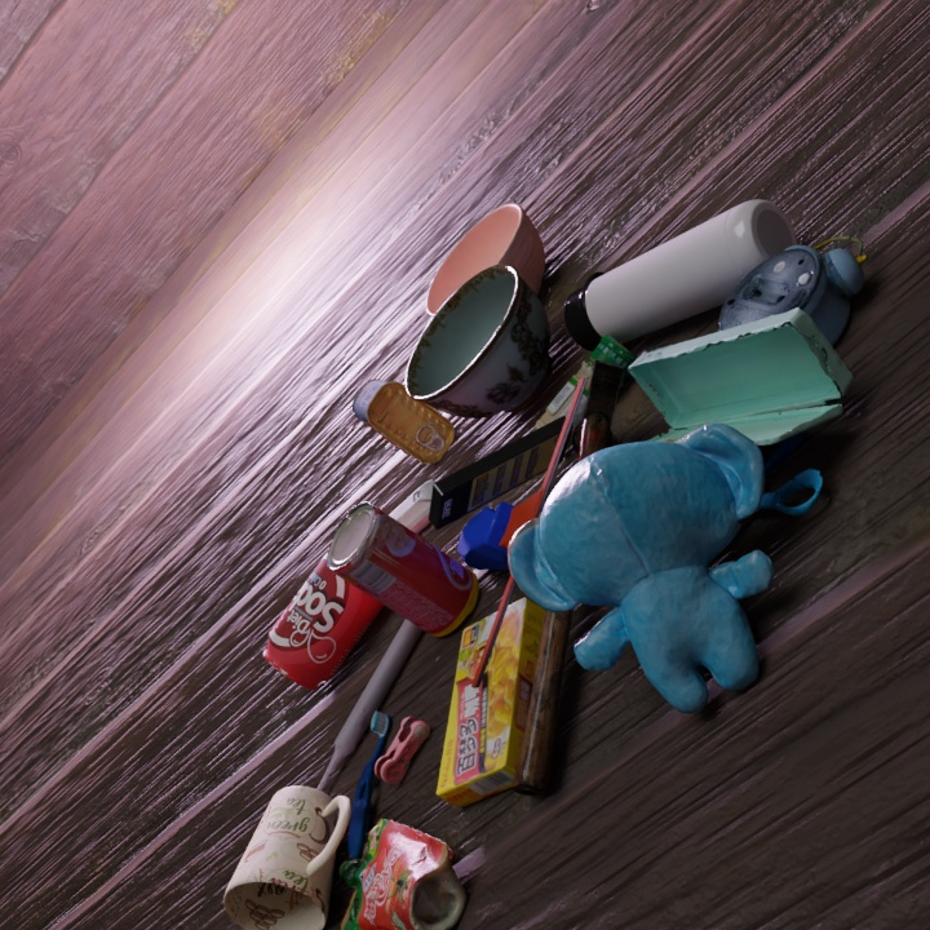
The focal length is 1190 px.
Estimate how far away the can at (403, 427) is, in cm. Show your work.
Edges: (362, 388), (447, 452)
Real size across the view ≈ 11.2 cm
Apparent size = sqrt((447 - 362)^2 + (452 - 388)^2) = 106 px
Depth = focal length * real size / apparent size = 1190 * 11.2 / 106 = 125.7 cm
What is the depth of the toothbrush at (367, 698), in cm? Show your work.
Edges: (414, 625), (319, 790)
Real size across the view ≈ 16.8 cm
Apparent size = sqrt((414 - 319)^2 + (790 - 625)^2) = 190 px
Depth = focal length * real size / apparent size = 1190 * 16.8 / 190 = 105.2 cm
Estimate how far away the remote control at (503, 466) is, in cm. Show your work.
Edges: (432, 526), (562, 417)
Real size across the view ≈ 14.0 cm
Apparent size = sqrt((562 - 432)^2 + (526 - 417)^2) = 170 px
Depth = focal length * real size / apparent size = 1190 * 14.0 / 170 = 98.0 cm
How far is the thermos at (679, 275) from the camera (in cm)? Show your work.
Edges: (571, 335), (790, 225)
Real size across the view ≈ 21.2 cm
Apparent size = sqrt((790 - 571)^2 + (335 - 225)^2) = 245 px
Depth = focal length * real size / apparent size = 1190 * 21.2 / 245 = 103.0 cm
